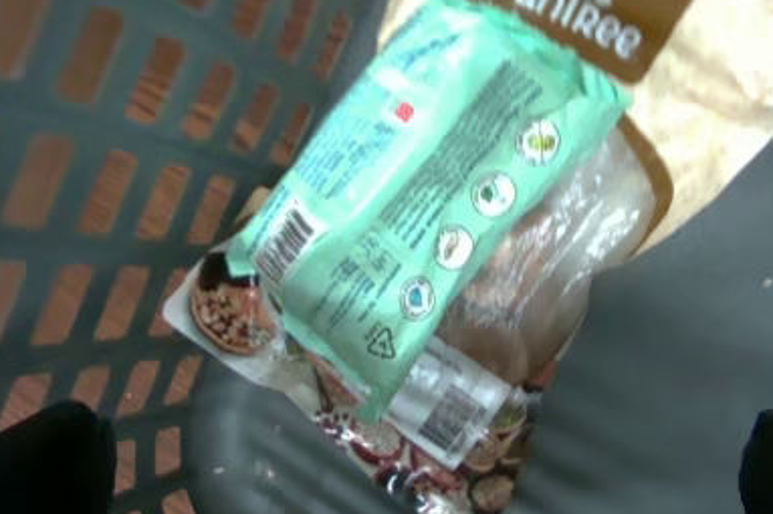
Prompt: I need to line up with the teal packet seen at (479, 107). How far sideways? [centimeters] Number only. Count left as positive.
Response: -2

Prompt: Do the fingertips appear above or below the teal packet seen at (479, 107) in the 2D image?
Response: below

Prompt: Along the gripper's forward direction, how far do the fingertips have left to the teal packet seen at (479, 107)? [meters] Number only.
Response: 0.12

